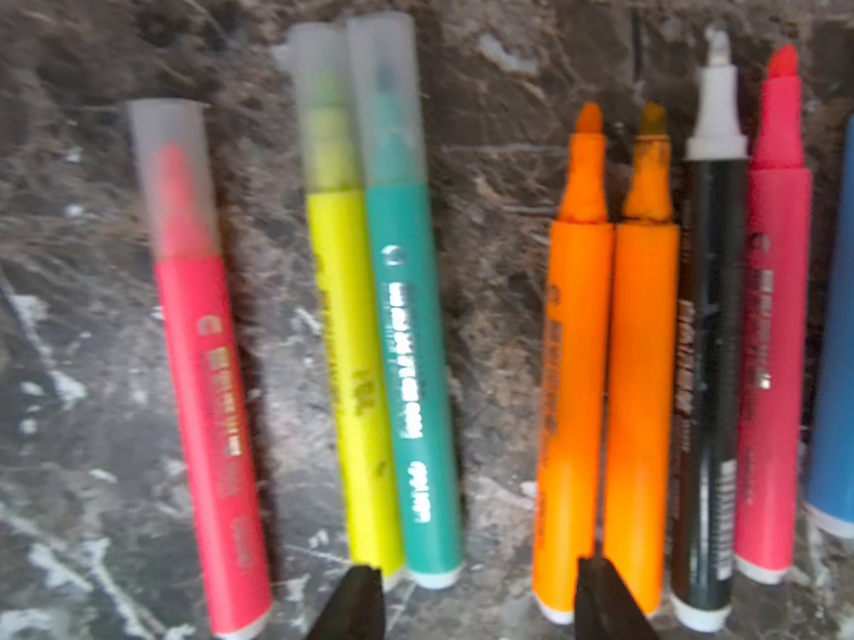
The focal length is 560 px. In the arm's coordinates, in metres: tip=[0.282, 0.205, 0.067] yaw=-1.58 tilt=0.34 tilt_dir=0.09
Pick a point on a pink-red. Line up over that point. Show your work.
Pink-red: pixel (773, 340)
Where the gripper would land: (488, 442)
Offset right in the image ~ 0.068 m
Offset up in the image ~ 0.032 m
Image right, in the arm's axes = (cos(yaw), sin(yaw)) = (cos(-1.58), sin(-1.58)) = (-0.009, -1.000)
Image up, in the arm's axes = (-sin(yaw), cos(yaw)) = (1.000, -0.009)
Move = offset right * image right + offset up * image up = 0.068 * (-0.009, -1.000) + 0.032 * (1.000, -0.009) = (0.031, -0.068) m
New position = tip + move = (0.282, 0.205) + (0.031, -0.068) = (0.313, 0.137) m
Length of the move = sqrt(0.031**2 + (-0.068)**2) = 0.075 m
Lined up before the move (within 0.02 m)? 0.075 >= 0.02, so no
